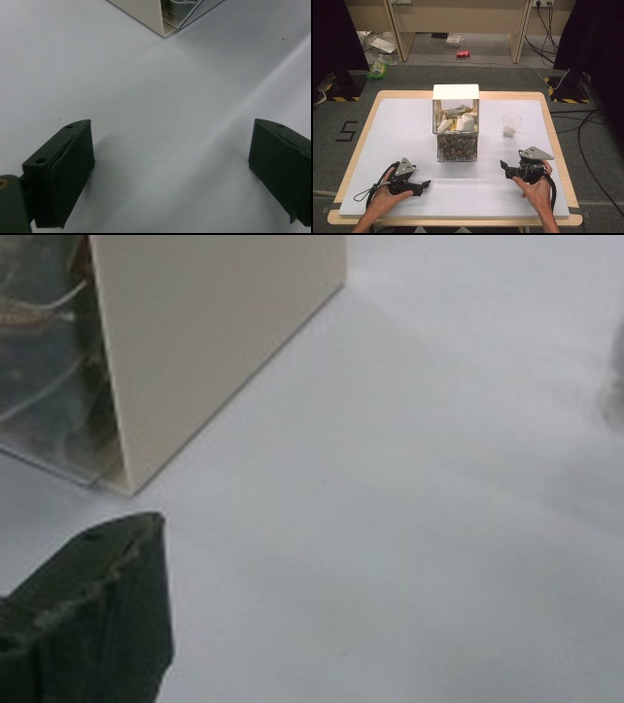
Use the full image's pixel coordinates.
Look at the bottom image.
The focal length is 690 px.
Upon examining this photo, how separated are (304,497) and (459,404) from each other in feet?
0.20

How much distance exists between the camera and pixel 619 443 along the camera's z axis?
0.21m

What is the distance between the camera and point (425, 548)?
185 millimetres

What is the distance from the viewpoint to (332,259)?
0.839 ft

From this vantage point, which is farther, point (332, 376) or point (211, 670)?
point (332, 376)

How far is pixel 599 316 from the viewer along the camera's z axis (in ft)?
0.82

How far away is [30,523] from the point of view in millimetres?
202

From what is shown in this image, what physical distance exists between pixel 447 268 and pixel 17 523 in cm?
18.4

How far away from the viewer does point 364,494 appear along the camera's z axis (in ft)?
0.66

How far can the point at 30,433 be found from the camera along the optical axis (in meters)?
0.18

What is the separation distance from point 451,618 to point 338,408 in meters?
0.08

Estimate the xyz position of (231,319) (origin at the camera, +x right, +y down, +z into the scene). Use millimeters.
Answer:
(-24, -46, 216)

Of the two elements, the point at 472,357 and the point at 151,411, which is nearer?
the point at 151,411

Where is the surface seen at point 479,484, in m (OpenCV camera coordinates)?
(0.049, 0.005, 0.200)

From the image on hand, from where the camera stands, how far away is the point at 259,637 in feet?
0.56

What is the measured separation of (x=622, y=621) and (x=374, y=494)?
75 millimetres

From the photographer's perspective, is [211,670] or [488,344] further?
[488,344]

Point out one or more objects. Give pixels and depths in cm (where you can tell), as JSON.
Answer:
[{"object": "white table", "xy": [402, 536], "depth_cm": 18.9}, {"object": "clear tea-bag box", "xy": [52, 297]}]
